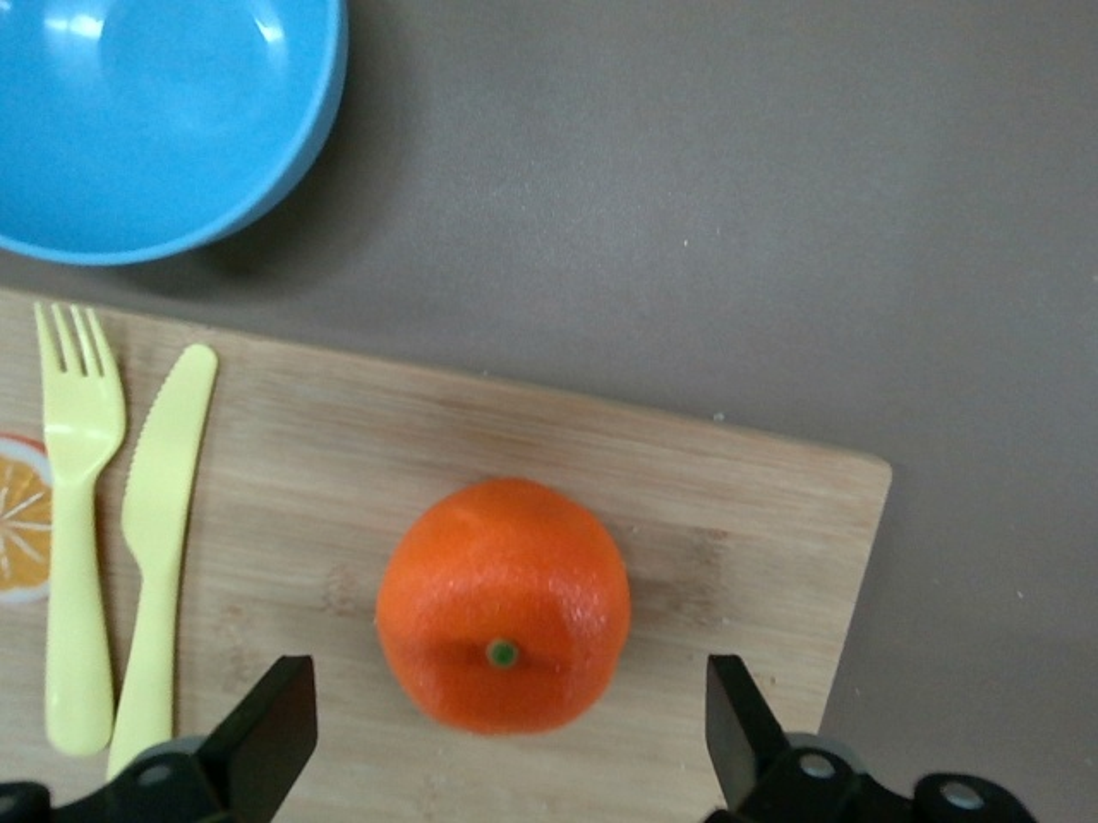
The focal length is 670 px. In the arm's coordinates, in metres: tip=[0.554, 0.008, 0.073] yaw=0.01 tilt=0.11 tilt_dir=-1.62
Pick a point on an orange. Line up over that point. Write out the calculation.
Orange: pixel (501, 606)
Where the gripper would land: (515, 648)
Error right in the image ~ -0.004 m
Error up in the image ~ 0.011 m
Image right, in the arm's axes = (cos(yaw), sin(yaw)) = (cos(0.01), sin(0.01)) = (1.000, 0.010)
Image up, in the arm's axes = (-sin(yaw), cos(yaw)) = (-0.010, 1.000)
Move = error right * image right + error up * image up = -0.004 * (1.000, 0.010) + 0.011 * (-0.010, 1.000) = (-0.004, 0.011) m
Goal = tip + move = (0.554, 0.008) + (-0.004, 0.011) = (0.550, 0.019) m
Distance to move = sqrt((-0.004)**2 + 0.011**2) = 0.012 m
Already lined up (within 0.02 m)? 0.012 < 0.02, so yes
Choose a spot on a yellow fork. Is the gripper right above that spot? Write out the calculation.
Yellow fork: pixel (78, 549)
Where the gripper would land: (515, 648)
Error right in the image ~ -0.150 m
Error up in the image ~ 0.008 m
Image right, in the arm's axes = (cos(yaw), sin(yaw)) = (cos(0.01), sin(0.01)) = (1.000, 0.010)
Image up, in the arm's axes = (-sin(yaw), cos(yaw)) = (-0.010, 1.000)
Move = error right * image right + error up * image up = -0.150 * (1.000, 0.010) + 0.008 * (-0.010, 1.000) = (-0.150, 0.007) m
Goal = tip + move = (0.554, 0.008) + (-0.150, 0.007) = (0.404, 0.015) m
Distance to move = sqrt((-0.150)**2 + 0.007**2) = 0.150 m
Lined up (within 0.02 m)? 0.150 >= 0.02, so no
